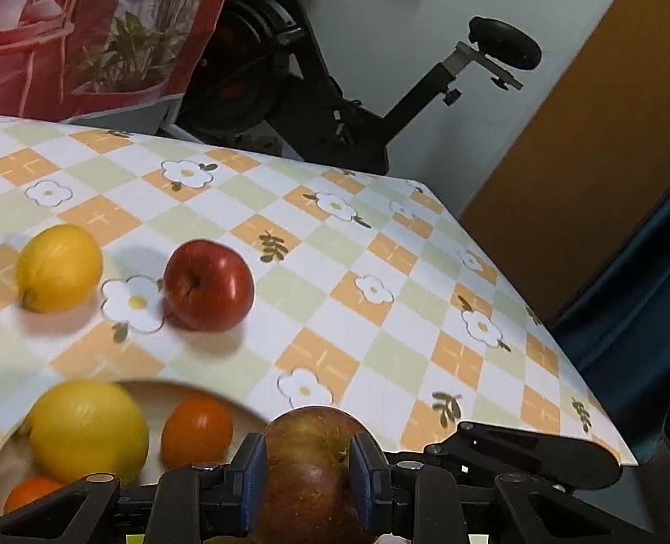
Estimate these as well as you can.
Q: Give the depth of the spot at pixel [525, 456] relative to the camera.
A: 200mm.
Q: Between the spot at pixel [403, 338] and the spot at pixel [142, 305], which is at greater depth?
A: The spot at pixel [403, 338].
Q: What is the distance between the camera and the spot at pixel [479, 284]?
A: 593mm.
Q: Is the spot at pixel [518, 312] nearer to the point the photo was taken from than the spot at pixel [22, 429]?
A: No.
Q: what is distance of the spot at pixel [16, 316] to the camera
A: 263mm.
